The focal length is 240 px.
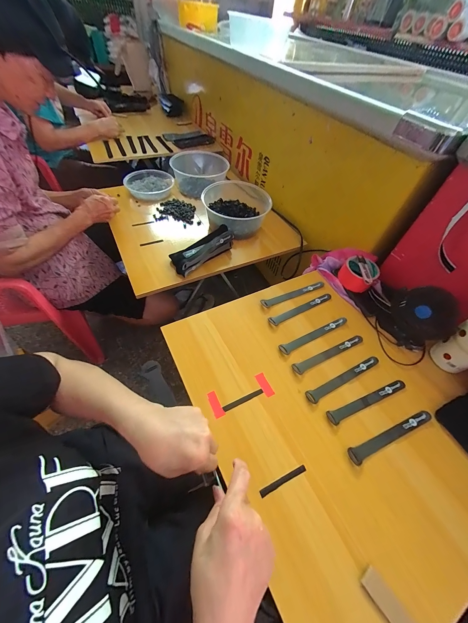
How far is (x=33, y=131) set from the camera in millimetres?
997

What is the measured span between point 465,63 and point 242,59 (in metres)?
1.625

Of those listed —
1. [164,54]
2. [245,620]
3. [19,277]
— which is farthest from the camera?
[164,54]

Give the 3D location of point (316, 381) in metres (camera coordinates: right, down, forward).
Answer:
(0.170, 0.143, 0.487)

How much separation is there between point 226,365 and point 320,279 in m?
0.371

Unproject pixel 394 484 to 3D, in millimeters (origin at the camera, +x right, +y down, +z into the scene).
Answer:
(263, 285, 390)

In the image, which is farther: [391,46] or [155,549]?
[391,46]

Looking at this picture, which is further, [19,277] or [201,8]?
[201,8]

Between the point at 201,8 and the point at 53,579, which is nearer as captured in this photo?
the point at 53,579

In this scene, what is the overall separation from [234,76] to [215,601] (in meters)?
1.326

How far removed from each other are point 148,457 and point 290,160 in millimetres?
979

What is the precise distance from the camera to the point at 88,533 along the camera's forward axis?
0.249 metres

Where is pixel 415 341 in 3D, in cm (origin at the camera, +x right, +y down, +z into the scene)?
(41.6, 6.9, 54.5)

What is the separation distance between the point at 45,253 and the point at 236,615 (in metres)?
0.804

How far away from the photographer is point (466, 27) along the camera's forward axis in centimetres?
134.2

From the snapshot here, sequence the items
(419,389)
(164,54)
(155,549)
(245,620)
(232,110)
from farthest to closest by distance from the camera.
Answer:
(164,54) → (232,110) → (419,389) → (155,549) → (245,620)

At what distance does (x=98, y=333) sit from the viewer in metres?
1.130

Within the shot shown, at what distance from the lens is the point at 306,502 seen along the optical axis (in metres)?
0.370

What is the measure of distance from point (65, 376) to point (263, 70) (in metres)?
1.004

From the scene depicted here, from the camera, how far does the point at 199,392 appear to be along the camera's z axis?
455 mm

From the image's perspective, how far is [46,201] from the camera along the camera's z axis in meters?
0.723

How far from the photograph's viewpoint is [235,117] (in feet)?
3.476

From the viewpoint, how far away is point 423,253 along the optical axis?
0.590m
